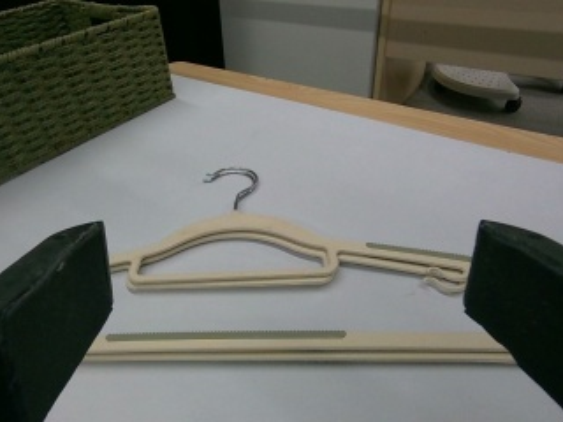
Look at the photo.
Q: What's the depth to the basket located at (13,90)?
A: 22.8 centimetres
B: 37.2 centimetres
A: B
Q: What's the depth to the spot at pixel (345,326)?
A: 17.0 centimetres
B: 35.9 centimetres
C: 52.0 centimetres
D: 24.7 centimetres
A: D
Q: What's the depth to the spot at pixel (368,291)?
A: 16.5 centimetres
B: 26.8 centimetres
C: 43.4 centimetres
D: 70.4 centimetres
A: B
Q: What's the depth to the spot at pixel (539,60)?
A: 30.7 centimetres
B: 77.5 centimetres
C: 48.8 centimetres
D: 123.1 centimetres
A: D
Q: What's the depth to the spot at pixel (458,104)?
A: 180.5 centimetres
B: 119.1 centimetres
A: A
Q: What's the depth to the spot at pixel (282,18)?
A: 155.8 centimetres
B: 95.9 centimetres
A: A
